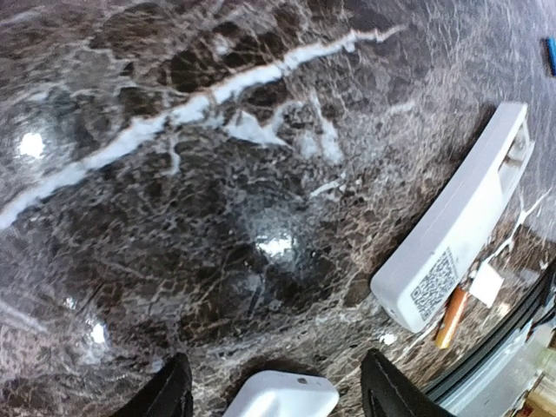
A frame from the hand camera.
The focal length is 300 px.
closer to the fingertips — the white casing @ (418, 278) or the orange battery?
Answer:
white casing
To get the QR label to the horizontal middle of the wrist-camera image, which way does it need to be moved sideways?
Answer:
left
